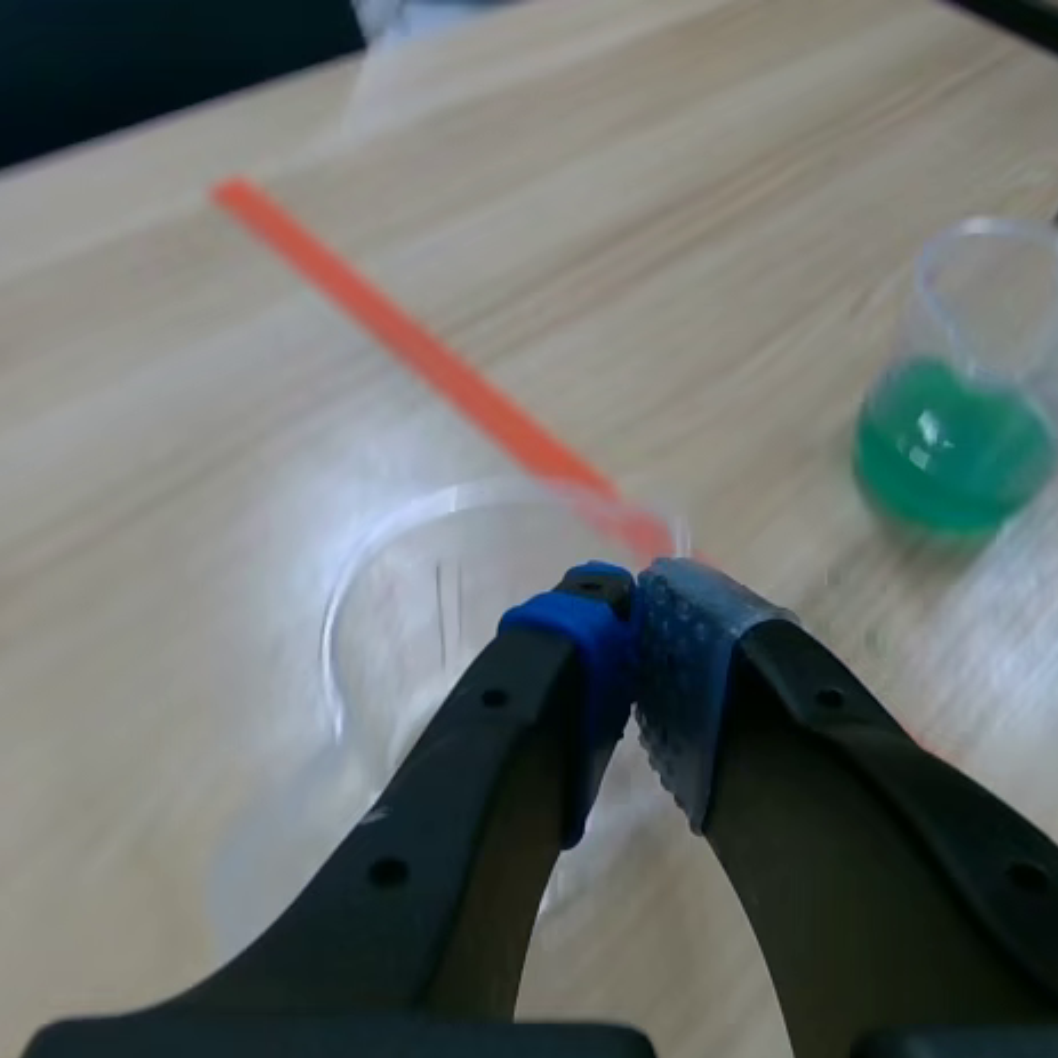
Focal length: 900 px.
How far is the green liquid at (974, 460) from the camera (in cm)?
33.3
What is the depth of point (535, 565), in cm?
25.1
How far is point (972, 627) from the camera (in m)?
0.333
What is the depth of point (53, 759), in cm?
26.5
